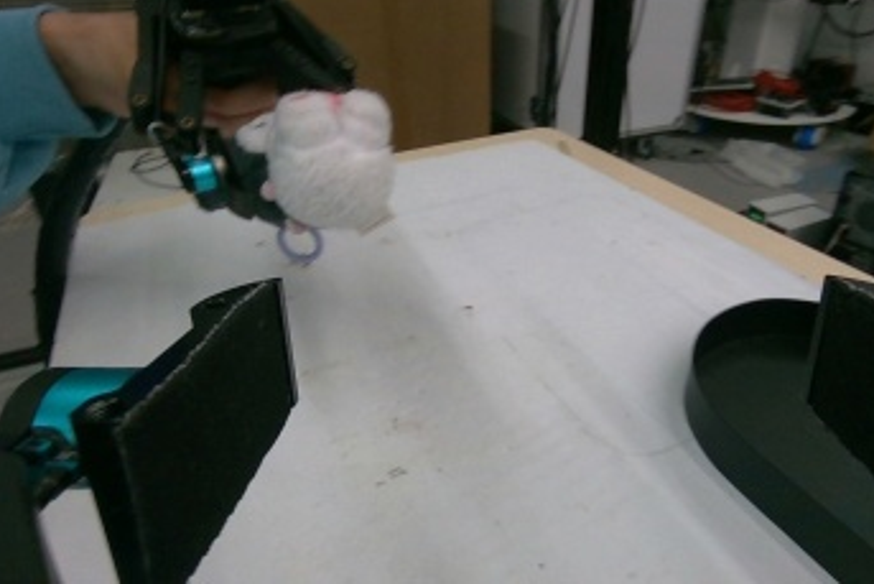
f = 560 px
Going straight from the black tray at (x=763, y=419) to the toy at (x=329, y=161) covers 26.0 cm.
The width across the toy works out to 4.7 cm.
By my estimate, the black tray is 30.2 cm from the camera.
